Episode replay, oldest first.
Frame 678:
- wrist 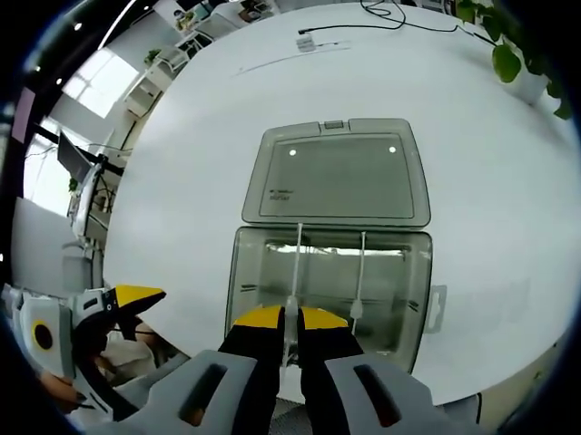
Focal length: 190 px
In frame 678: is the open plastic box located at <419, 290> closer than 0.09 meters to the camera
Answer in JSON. {"value": false}
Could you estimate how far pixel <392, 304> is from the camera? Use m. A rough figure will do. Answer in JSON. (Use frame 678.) {"value_m": 0.15}
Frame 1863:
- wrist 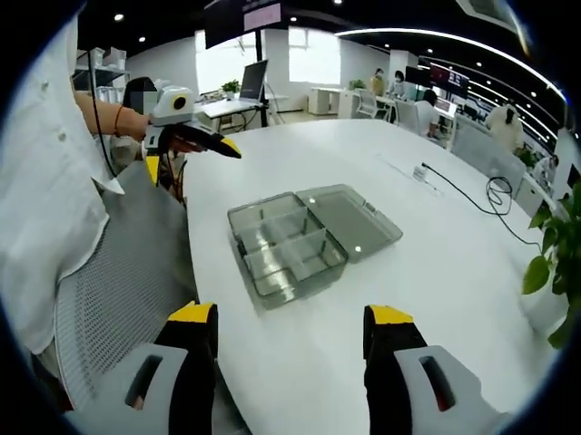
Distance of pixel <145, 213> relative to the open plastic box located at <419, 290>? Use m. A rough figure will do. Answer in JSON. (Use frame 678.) {"value_m": 0.47}
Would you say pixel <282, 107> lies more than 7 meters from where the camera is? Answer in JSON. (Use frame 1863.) {"value": false}
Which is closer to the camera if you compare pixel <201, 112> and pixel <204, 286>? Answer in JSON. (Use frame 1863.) {"value": "pixel <204, 286>"}
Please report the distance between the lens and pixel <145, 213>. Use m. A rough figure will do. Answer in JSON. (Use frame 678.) {"value_m": 0.33}
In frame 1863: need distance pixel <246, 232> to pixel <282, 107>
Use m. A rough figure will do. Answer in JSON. {"value_m": 5.27}
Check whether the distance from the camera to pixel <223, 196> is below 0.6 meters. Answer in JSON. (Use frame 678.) {"value": true}
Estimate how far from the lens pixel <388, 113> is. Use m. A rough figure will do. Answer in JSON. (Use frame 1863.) {"value_m": 2.87}
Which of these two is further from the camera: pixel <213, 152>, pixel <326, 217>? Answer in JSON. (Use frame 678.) {"value": "pixel <213, 152>"}
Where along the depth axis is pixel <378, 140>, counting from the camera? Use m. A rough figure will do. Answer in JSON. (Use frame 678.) {"value_m": 0.17}
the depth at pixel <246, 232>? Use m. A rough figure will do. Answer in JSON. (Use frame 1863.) {"value_m": 0.27}
